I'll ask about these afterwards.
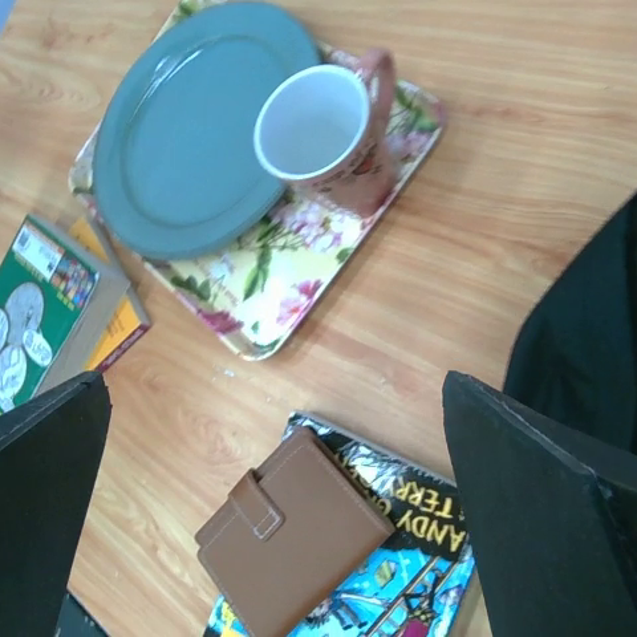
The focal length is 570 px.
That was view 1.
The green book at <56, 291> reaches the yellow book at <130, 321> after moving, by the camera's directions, 6.3 cm right, 2.5 cm down and 0.9 cm back.
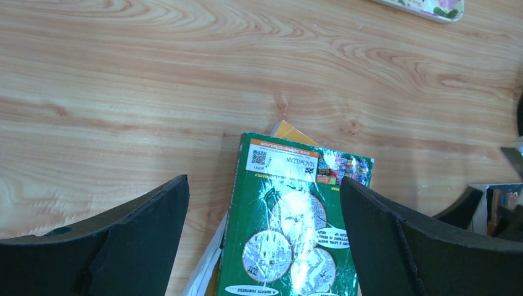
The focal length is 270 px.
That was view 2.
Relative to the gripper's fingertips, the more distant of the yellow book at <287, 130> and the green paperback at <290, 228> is the yellow book.
